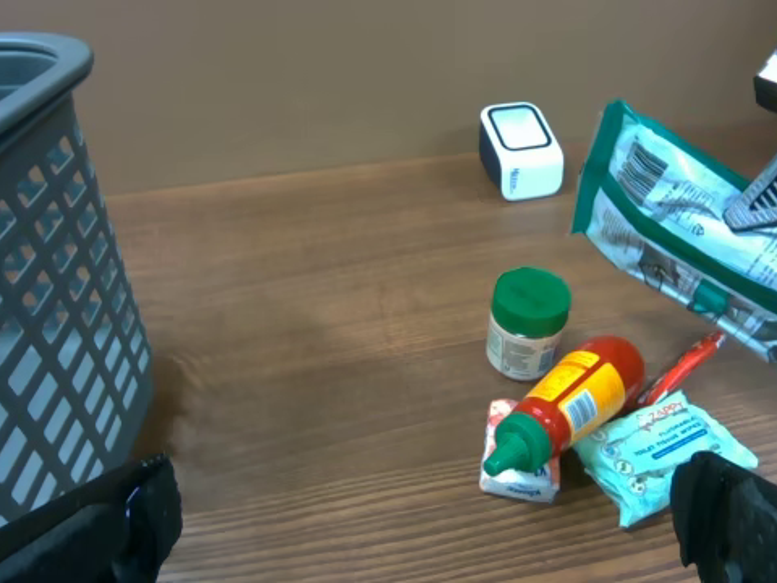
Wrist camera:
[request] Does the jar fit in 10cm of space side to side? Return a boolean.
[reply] True
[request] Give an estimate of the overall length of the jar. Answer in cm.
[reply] Approximately 10.0cm.
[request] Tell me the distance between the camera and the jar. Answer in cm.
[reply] Approximately 44.0cm.
